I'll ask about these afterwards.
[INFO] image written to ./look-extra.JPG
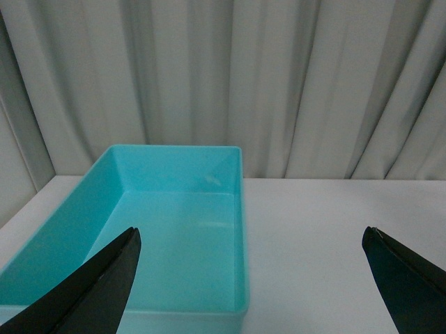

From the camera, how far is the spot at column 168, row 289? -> From where the picture was taken, the spot at column 168, row 289 is about 14.3 in away.
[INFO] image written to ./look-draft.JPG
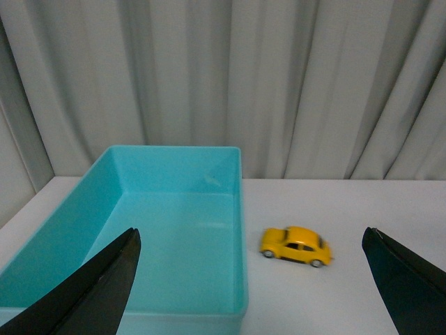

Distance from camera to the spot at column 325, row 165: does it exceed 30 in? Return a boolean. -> False
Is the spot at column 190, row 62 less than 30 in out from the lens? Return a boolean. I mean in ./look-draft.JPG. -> True
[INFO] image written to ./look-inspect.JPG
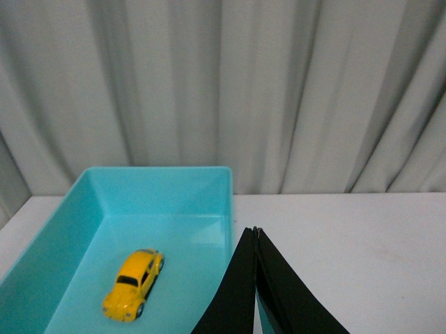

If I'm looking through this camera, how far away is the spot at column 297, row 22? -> In this image, the depth of the spot at column 297, row 22 is roughly 14.9 in.
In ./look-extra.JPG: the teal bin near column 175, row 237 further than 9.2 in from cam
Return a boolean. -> True
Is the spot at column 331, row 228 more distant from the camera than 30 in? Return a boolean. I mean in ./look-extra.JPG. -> False
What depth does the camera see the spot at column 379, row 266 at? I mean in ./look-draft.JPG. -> From the look of it, the spot at column 379, row 266 is 3.6 in from the camera.
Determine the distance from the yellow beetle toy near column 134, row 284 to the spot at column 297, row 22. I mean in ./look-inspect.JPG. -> The yellow beetle toy near column 134, row 284 and the spot at column 297, row 22 are 16.1 in apart.
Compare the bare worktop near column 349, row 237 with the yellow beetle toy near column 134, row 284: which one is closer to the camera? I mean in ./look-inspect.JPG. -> The nearer to the camera, of the bare worktop near column 349, row 237 and the yellow beetle toy near column 134, row 284, is the yellow beetle toy.
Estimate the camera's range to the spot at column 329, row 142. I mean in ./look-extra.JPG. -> The spot at column 329, row 142 has a depth from the camera of 21.6 in.
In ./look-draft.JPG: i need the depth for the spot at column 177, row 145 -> From where the picture was taken, the spot at column 177, row 145 is about 21.8 in away.
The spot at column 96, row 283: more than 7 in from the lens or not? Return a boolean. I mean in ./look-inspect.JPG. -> True
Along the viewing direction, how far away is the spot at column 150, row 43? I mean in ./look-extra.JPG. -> The spot at column 150, row 43 sits 17.9 in from the camera.
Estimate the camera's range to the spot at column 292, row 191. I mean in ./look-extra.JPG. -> The spot at column 292, row 191 has a depth from the camera of 22.3 in.
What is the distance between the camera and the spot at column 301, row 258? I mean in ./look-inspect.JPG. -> The camera is separated from the spot at column 301, row 258 by 17.2 in.
